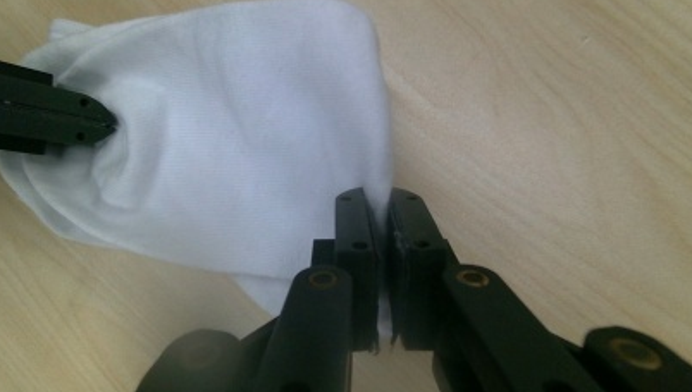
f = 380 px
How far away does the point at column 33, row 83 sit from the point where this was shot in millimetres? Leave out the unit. 107
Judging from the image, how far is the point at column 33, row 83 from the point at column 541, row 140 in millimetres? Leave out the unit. 160
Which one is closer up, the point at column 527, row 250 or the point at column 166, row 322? point at column 527, row 250
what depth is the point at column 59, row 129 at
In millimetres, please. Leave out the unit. 112
